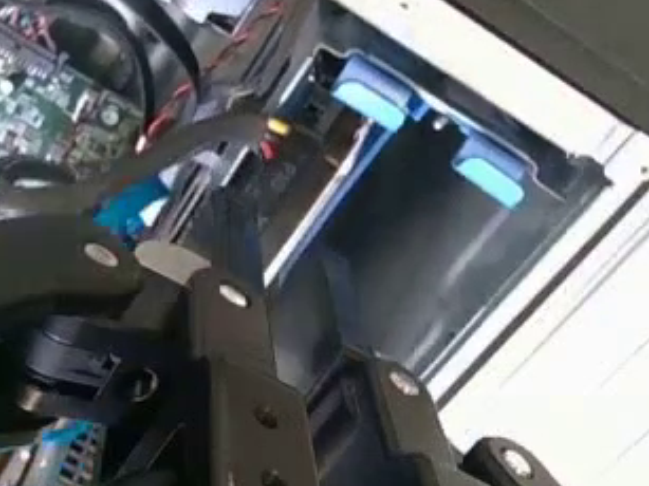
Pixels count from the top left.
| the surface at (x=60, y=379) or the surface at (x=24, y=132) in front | surface at (x=60, y=379) |
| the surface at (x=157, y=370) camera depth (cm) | 11 |
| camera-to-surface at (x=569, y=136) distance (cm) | 18 |
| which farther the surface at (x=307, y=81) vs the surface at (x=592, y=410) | surface at (x=592, y=410) |
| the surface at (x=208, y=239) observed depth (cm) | 14 |
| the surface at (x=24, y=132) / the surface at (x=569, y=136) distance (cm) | 23 |
